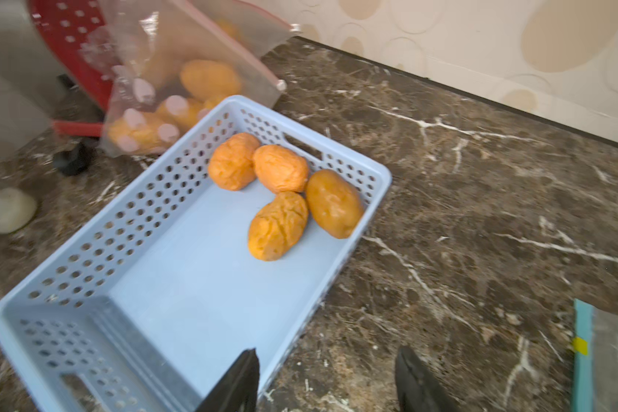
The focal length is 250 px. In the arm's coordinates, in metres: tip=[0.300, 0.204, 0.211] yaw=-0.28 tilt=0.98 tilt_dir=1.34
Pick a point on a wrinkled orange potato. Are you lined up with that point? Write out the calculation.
Wrinkled orange potato: pixel (276, 229)
Where the gripper would land if it went straight down: (338, 368)
Gap right in the picture ≈ -0.070 m
Gap up in the picture ≈ 0.130 m
Picture right, in the arm's axes = (cos(yaw), sin(yaw)) = (cos(-0.28), sin(-0.28)) = (0.961, -0.276)
Picture up, in the arm's axes = (-sin(yaw), cos(yaw)) = (0.276, 0.961)
Move = gap right · picture right + gap up · picture up = -0.070 · (0.961, -0.276) + 0.130 · (0.276, 0.961) = (-0.031, 0.144) m
Goal = tip + move = (0.300, 0.204) + (-0.031, 0.144) = (0.269, 0.348) m
Distance to move = √((-0.031)² + 0.144²) = 0.147 m
Lined up (within 0.02 m)? 0.147 ≥ 0.02, so no
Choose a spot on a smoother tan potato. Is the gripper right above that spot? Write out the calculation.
Smoother tan potato: pixel (232, 172)
Where the gripper would land if it went straight down: (338, 368)
Gap right in the picture ≈ -0.140 m
Gap up in the picture ≈ 0.213 m
Picture right, in the arm's axes = (cos(yaw), sin(yaw)) = (cos(-0.28), sin(-0.28)) = (0.961, -0.276)
Picture up, in the arm's axes = (-sin(yaw), cos(yaw)) = (0.276, 0.961)
Move = gap right · picture right + gap up · picture up = -0.140 · (0.961, -0.276) + 0.213 · (0.276, 0.961) = (-0.076, 0.243) m
Goal = tip + move = (0.300, 0.204) + (-0.076, 0.243) = (0.224, 0.447) m
Distance to move = √((-0.076)² + 0.243²) = 0.255 m
Lined up (within 0.02 m)? 0.255 ≥ 0.02, so no
